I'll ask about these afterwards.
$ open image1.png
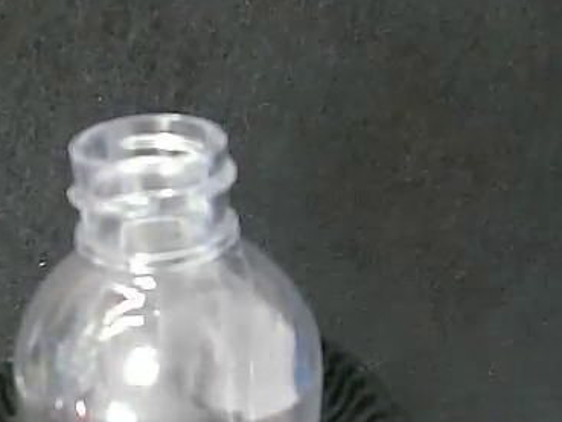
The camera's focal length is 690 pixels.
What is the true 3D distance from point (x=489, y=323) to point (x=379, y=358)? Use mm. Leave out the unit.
38

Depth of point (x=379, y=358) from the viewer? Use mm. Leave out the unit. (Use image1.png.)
229

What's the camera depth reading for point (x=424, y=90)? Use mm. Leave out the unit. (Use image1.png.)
210

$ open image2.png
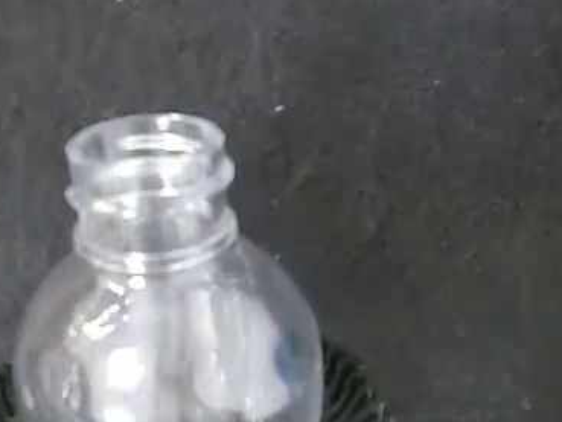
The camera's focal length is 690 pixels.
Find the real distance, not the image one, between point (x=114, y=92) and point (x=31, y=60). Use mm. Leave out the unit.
18

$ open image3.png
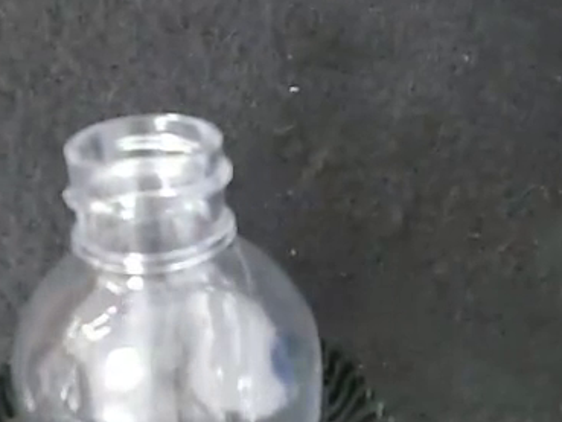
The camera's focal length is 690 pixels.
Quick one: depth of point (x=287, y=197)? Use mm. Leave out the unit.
134

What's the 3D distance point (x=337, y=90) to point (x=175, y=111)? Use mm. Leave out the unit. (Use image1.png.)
47

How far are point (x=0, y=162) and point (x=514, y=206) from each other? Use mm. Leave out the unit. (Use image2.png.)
107

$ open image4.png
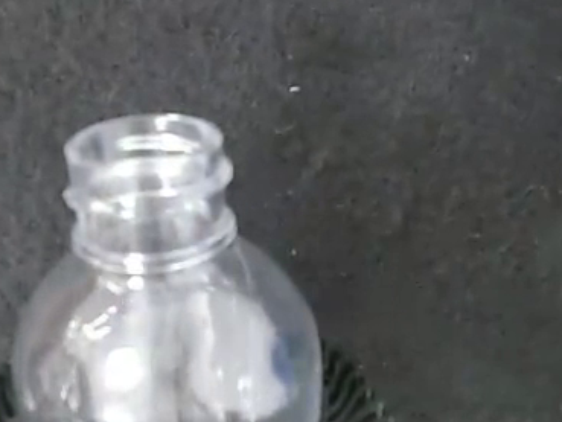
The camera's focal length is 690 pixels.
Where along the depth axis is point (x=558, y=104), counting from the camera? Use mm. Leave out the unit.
138

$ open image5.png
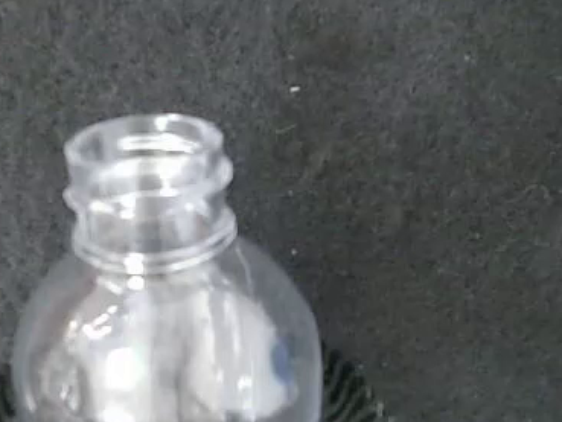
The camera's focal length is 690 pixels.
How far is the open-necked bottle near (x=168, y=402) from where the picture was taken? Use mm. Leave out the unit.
92

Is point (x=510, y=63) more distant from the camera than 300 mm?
No

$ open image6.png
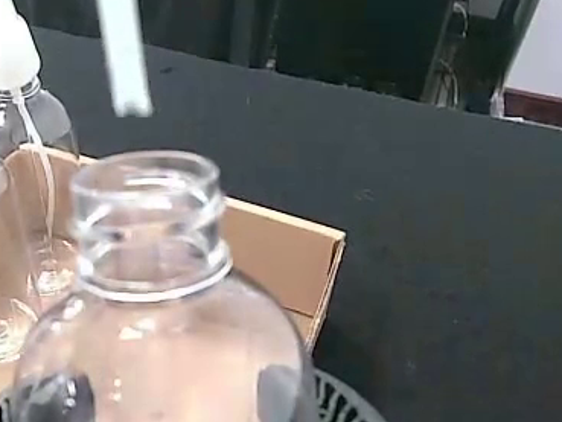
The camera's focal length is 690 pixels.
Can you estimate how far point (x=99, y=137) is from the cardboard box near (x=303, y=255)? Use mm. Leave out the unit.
149

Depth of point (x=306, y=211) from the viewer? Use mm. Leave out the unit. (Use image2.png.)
146

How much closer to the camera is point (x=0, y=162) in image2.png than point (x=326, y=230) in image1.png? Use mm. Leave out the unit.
75

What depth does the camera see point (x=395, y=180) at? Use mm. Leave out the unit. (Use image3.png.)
136

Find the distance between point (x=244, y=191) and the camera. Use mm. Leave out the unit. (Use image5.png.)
133

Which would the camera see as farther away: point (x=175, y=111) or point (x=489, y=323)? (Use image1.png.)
point (x=489, y=323)

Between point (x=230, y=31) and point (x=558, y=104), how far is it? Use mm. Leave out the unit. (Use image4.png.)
63

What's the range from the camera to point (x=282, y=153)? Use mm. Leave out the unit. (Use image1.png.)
205

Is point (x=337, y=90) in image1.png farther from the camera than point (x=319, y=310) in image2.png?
Yes

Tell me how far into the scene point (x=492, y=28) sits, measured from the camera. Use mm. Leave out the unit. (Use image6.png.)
1575

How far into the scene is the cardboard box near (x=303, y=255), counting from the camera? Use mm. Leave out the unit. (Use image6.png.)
288

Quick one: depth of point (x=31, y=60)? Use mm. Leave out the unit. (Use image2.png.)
136

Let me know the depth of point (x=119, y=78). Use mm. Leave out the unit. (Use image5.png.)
128

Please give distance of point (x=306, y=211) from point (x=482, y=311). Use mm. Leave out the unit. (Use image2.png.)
44

